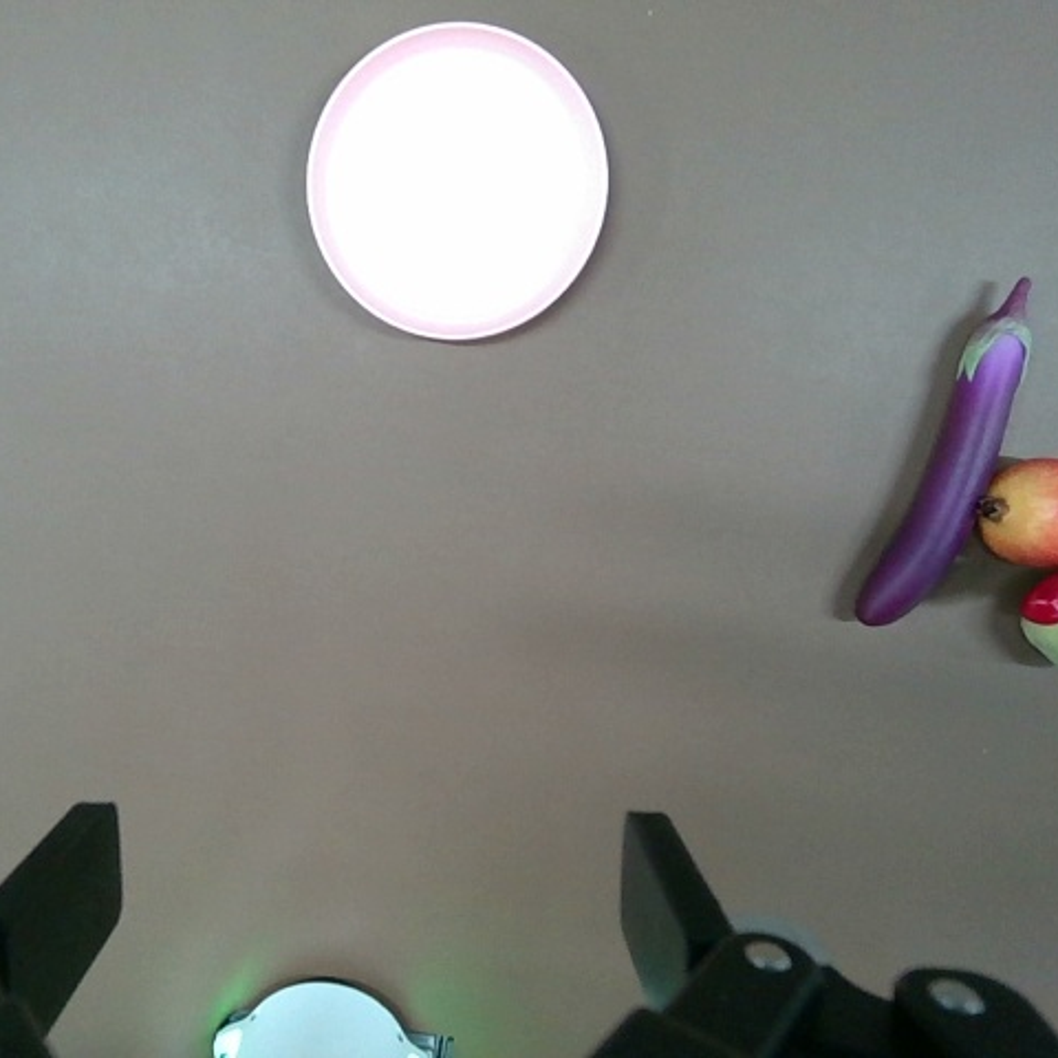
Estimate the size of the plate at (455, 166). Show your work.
True size ≈ 19.8 cm
Edge pixels: (348, 290), (568, 71)
Apparent size = √((568 − 348)² + (290 − 71)²) = 310 px
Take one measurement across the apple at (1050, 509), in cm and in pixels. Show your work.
True size ≈ 7.2 cm
Edge pixels: (1050, 459), (1050, 567)
Apparent size = 567 − 459 = 108 px
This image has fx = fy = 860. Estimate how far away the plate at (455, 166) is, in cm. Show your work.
Depth = focal length × true size ÷ apparent size = 860 × 19.8 ÷ 310 = 54.9 cm
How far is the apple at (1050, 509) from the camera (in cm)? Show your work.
Depth = focal length × true size ÷ apparent size = 860 × 7.2 ÷ 108 = 57.3 cm
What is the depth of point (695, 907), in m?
0.118
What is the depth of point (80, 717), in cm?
68.0
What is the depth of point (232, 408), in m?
0.622
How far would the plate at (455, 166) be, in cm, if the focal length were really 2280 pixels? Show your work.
Depth = focal length × true size ÷ apparent size = 2280 × 19.8 ÷ 310 = 145.6 cm
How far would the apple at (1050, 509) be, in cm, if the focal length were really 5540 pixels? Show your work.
Depth = focal length × true size ÷ apparent size = 5540 × 7.2 ÷ 108 = 369.3 cm
